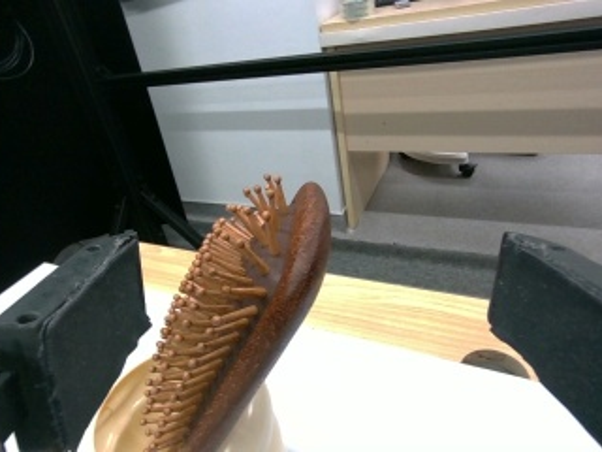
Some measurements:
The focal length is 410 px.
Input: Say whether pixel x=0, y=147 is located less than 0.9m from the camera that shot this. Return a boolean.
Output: false
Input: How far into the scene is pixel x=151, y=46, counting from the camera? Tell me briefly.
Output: Close to 1.45m.
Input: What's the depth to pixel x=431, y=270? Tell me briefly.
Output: About 1.34m.
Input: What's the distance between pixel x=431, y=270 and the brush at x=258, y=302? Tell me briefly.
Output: Estimated: 1.30m.
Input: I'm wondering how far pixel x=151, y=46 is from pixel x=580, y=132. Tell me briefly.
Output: roughly 1.40m
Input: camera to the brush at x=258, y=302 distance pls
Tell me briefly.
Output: Looks like 0.13m.
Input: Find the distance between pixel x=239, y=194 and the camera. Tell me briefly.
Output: The depth is 1.67m.
